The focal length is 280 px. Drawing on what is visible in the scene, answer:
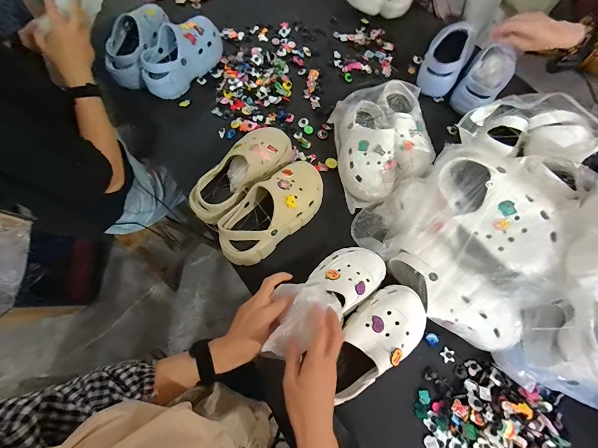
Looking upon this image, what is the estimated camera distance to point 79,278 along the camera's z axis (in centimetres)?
108.0

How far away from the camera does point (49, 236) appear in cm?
97.8

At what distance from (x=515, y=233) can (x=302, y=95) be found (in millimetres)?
591

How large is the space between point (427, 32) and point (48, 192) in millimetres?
1425

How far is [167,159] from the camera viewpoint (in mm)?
885

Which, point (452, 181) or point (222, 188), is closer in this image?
point (452, 181)

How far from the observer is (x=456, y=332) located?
19.85 inches

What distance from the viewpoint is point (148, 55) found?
692 mm

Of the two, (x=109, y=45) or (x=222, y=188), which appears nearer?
(x=222, y=188)

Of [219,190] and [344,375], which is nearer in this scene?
[344,375]

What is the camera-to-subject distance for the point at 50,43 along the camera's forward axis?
1.719ft

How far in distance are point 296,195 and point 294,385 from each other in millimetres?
347

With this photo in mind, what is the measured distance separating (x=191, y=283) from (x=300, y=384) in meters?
1.13

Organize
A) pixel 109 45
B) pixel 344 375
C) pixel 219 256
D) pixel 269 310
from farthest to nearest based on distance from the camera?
1. pixel 219 256
2. pixel 109 45
3. pixel 344 375
4. pixel 269 310

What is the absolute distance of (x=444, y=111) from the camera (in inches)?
31.04

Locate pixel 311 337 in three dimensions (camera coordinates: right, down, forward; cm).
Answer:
(1.7, 15.8, 39.4)

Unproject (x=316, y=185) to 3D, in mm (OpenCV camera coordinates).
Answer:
(39, -84, 619)

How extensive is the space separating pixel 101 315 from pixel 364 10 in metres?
1.54

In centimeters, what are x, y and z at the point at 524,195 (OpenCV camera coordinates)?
(36.8, -4.6, 46.1)

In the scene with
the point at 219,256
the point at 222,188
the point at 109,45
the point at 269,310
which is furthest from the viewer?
the point at 219,256

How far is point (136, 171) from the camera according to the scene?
81.8cm

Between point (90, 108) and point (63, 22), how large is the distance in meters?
0.15

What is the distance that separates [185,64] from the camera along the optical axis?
0.69 m
